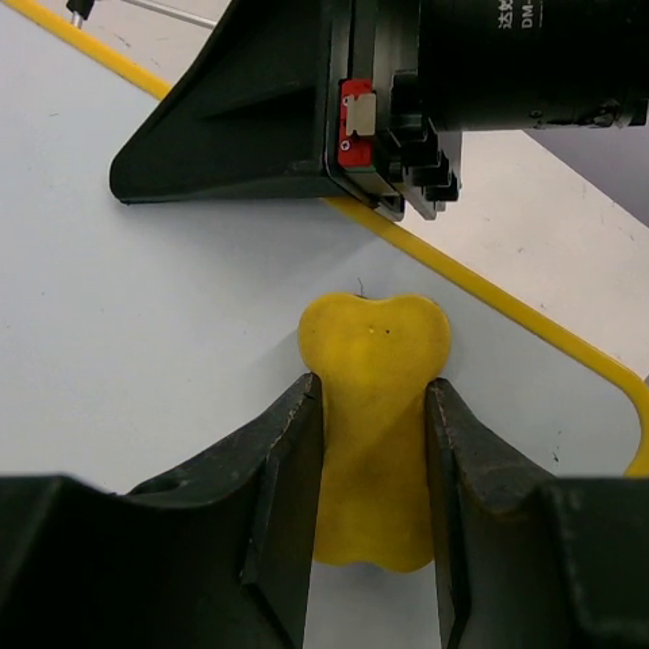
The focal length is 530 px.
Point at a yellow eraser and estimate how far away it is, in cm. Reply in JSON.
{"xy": [375, 352], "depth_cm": 13.6}
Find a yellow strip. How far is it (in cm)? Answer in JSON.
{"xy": [642, 465], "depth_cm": 14.6}
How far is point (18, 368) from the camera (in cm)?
16.3
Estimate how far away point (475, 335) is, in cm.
15.3
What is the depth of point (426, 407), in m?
0.135
